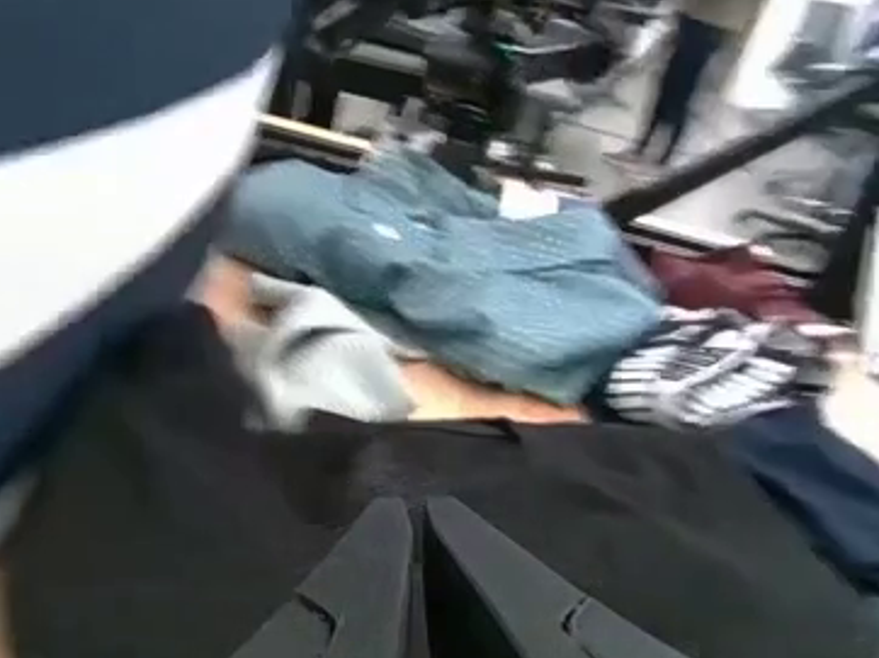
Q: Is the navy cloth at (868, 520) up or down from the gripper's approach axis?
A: Down.
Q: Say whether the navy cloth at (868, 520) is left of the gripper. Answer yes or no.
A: No.
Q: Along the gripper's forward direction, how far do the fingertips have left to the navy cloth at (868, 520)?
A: 25.6 centimetres.
